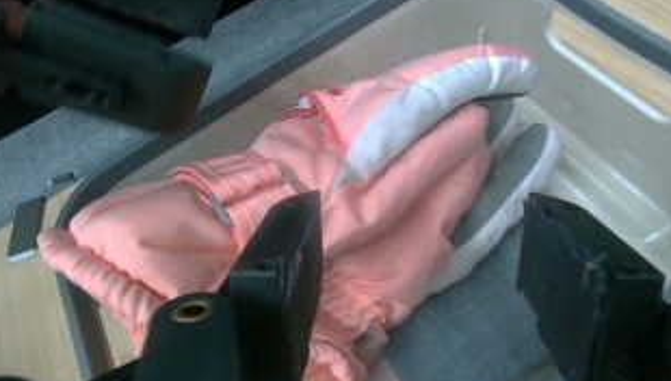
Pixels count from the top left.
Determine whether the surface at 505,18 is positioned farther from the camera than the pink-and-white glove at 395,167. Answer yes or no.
yes
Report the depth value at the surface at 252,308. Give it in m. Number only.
0.072
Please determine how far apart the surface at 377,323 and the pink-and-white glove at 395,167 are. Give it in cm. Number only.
6.0
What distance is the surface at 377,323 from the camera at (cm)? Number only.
17.8
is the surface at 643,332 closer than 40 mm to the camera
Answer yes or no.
no
